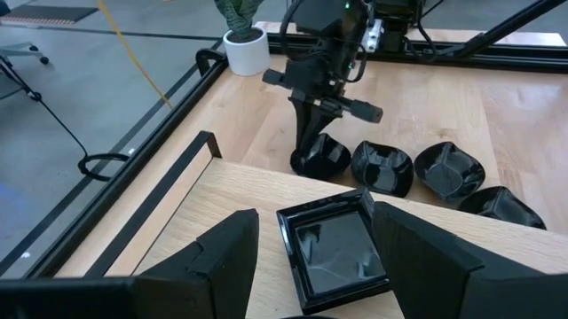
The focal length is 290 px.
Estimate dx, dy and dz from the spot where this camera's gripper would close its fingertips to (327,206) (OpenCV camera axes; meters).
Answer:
(0.017, 0.011, 0.083)

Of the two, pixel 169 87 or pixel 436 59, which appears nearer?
pixel 436 59

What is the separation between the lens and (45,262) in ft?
1.176

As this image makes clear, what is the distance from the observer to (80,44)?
2.956 m

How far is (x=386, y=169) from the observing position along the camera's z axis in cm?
39.0

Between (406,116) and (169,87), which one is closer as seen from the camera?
(406,116)

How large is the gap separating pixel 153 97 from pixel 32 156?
84.8cm

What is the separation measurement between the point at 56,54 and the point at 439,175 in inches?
144.59

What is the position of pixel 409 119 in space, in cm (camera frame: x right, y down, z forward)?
(21.7, -7.6, 50.5)

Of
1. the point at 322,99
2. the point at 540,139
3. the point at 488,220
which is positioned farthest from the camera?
the point at 540,139

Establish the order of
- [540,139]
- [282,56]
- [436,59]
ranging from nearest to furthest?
[540,139] → [436,59] → [282,56]

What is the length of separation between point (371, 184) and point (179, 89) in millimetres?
2156

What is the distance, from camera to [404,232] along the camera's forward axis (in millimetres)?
81

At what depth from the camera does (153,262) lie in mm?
203

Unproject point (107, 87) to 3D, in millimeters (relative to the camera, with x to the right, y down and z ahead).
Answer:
(-1468, -617, 2343)

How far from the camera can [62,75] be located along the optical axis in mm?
2535

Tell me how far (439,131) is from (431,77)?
16.7 cm

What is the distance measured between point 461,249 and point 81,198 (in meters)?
1.883

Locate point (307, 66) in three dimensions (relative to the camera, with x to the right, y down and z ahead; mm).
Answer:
(26, -115, 346)

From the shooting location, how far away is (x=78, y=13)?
11.407 ft

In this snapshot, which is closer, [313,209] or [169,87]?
[313,209]

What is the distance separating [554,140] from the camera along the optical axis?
44.3 cm

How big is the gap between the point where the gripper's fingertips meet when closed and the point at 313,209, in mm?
83

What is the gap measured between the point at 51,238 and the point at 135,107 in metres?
1.062

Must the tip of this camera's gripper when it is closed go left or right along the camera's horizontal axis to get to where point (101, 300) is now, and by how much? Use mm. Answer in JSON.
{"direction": "left", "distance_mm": 34}

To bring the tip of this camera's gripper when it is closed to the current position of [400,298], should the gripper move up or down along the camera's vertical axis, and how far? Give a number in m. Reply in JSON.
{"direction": "down", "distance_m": 0.022}

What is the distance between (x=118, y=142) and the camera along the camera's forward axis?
1852 mm
